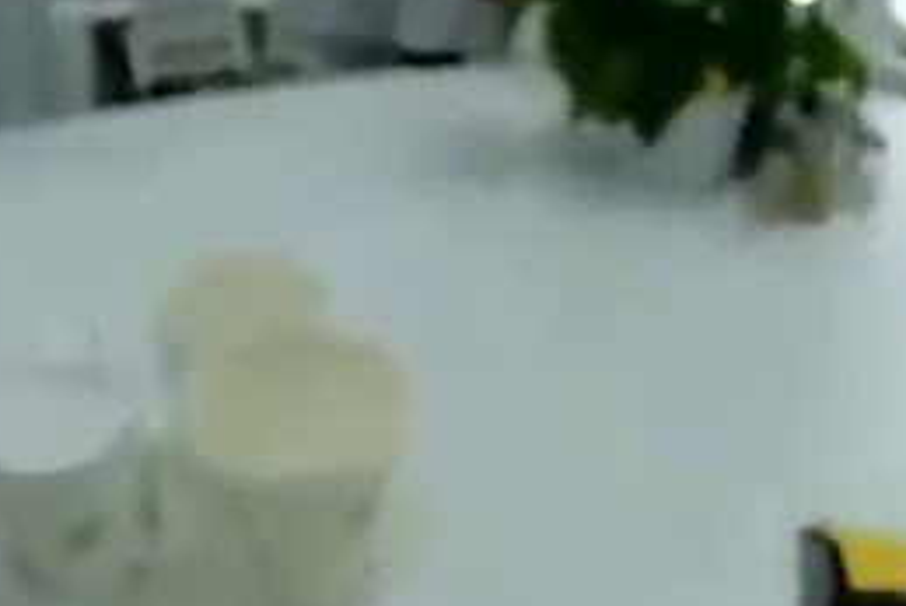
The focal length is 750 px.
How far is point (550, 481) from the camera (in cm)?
31.1
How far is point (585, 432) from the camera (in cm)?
34.5
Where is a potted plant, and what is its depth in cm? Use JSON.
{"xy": [673, 29], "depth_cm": 61.6}
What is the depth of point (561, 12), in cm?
70.3
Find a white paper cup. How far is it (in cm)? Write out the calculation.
Pixel: (292, 415)
Edge pixels: (177, 452), (386, 494)
Span in the image = sqrt((386 - 177)^2 + (494 - 452)^2) = 213 px
True span: about 6.2 cm
Depth = focal length * true span / span in the image = 750 * 6.2 / 213 = 21.8 cm
